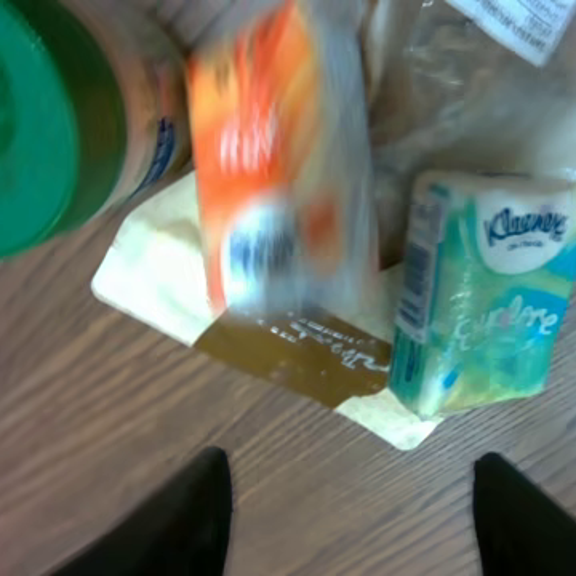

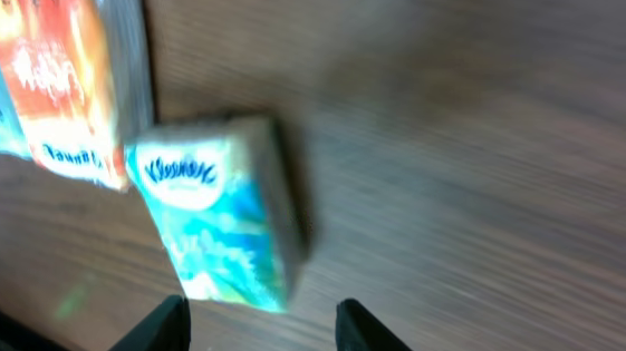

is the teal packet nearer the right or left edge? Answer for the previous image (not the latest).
right
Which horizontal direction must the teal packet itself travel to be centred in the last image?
right
